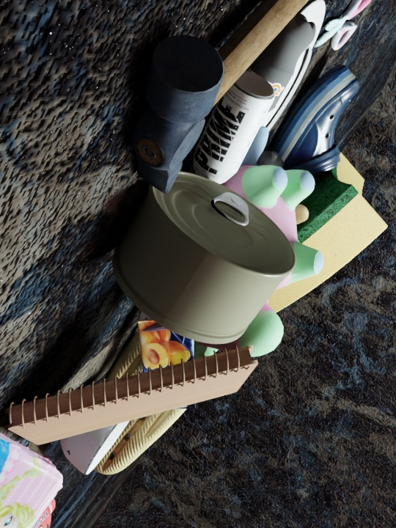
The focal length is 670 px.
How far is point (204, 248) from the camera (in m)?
0.495
